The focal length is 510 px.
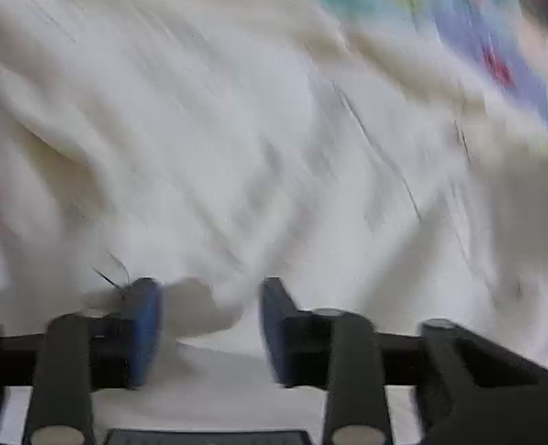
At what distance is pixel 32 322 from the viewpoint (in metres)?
0.157

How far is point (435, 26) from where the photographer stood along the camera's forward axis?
399mm

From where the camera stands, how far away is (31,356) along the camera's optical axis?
3.27 inches

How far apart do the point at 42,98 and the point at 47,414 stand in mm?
161

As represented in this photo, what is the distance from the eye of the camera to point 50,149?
186mm

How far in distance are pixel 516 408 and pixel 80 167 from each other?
169 mm

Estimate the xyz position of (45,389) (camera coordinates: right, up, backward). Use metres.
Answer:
(-0.034, -0.026, -0.070)

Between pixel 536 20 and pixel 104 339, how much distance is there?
2.221ft

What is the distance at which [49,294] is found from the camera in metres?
0.162

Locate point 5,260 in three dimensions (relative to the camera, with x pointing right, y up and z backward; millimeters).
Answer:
(-93, -15, -163)

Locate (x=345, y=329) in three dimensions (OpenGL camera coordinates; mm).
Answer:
(14, -21, -99)

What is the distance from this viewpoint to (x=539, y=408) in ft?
0.217

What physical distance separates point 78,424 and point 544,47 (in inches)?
24.87

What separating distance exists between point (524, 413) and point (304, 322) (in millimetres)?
50

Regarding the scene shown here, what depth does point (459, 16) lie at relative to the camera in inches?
17.26

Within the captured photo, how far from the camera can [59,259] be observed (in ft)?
0.549

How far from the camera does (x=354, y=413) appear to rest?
0.071 meters
